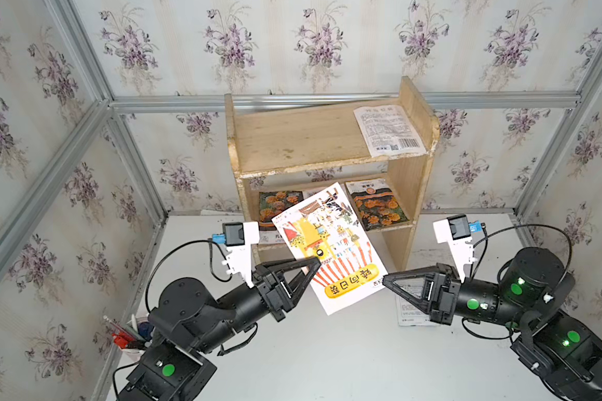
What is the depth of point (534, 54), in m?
0.907
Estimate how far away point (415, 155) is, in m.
0.750
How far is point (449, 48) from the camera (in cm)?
89.8
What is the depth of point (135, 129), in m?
1.034
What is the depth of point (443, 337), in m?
0.955
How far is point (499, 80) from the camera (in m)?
0.957
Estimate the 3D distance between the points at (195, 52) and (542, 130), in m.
0.929
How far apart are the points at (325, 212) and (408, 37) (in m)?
0.579
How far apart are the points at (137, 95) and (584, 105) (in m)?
1.134
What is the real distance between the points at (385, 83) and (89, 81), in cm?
70.9
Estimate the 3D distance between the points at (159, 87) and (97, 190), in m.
0.300
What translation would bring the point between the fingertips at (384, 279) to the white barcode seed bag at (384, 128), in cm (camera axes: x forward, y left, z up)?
21.7, -3.2, 29.3
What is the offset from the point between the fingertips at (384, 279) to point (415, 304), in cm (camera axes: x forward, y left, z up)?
-2.0, -4.1, -3.5
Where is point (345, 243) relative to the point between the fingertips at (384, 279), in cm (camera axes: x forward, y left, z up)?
-0.4, 5.8, 5.3
